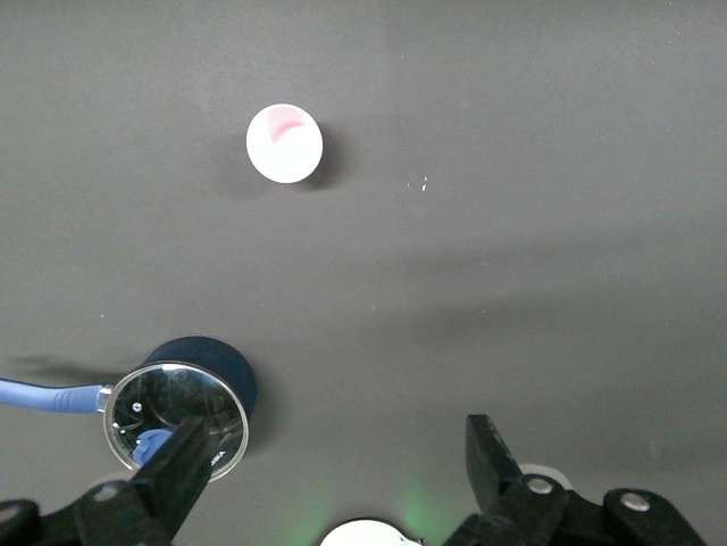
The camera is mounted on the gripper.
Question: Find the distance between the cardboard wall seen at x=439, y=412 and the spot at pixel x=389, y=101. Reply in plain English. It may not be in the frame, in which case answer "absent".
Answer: absent

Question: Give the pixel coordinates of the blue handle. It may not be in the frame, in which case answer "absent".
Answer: x=52, y=396

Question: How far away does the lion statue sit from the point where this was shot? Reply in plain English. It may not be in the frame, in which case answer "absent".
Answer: absent

